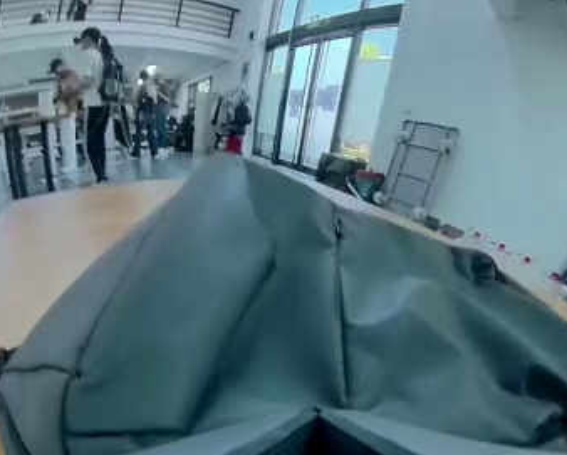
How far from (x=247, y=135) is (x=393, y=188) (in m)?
4.07

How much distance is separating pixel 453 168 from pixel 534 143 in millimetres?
817

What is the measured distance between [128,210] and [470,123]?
9.472 feet

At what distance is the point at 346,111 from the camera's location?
3.80 m

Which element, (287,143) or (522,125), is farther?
(287,143)

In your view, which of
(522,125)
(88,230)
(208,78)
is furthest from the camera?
(208,78)

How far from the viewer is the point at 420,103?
2.54 metres

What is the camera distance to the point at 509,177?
1.86 meters

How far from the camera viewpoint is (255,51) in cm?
514.4

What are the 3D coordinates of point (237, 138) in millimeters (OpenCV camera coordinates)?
(-1048, -2022, 5789)

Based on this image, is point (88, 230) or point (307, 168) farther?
point (307, 168)

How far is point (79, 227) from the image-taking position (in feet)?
1.28

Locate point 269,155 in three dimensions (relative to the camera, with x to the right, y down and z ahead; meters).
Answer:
(-0.312, -1.537, 5.467)

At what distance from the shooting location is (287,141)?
500.3cm

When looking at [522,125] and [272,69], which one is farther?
[272,69]

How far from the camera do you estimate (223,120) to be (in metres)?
5.76

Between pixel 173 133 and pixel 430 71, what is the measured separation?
6.12 meters

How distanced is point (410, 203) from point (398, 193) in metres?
0.19

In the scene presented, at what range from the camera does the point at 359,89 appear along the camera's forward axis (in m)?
3.56

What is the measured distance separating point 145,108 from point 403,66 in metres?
4.51

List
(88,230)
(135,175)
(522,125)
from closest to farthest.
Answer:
(88,230) → (522,125) → (135,175)

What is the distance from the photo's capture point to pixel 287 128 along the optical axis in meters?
4.96

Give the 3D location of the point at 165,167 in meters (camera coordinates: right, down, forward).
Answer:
(-1.969, -1.051, 4.181)
